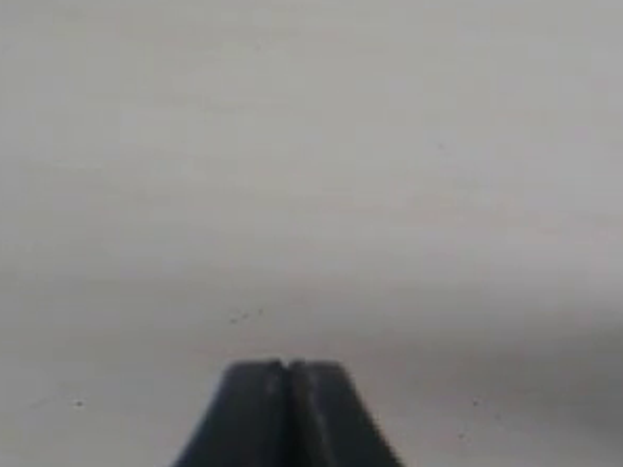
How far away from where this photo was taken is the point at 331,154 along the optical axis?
473 mm

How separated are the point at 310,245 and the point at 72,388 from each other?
0.379 feet

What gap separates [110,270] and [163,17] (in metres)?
0.214

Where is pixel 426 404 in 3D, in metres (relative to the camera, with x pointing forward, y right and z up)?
(0.357, 0.039, -0.058)

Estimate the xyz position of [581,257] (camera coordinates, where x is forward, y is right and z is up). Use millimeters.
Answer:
(429, 110, -10)

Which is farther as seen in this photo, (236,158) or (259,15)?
(259,15)

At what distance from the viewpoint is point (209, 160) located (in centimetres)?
46.2

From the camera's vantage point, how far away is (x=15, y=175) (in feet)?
1.442

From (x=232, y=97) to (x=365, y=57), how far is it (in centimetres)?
8.5

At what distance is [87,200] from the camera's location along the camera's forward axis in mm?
431

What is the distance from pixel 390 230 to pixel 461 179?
2.13 inches

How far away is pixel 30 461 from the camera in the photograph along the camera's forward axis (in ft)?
1.071

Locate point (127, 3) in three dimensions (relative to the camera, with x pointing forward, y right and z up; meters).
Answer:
(0.575, -0.104, 0.130)

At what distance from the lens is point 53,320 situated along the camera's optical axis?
0.375 m

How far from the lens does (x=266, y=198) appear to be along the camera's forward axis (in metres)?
0.443

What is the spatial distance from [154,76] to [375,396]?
0.752 ft

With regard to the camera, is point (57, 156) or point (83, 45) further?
point (83, 45)

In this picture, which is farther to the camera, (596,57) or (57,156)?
(596,57)

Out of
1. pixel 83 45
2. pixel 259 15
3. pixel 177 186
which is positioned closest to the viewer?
pixel 177 186

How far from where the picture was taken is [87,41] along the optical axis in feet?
1.763

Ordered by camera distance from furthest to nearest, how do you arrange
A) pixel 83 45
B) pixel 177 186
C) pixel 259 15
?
pixel 259 15
pixel 83 45
pixel 177 186

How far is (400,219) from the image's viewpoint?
1.439 ft

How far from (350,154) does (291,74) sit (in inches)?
2.99
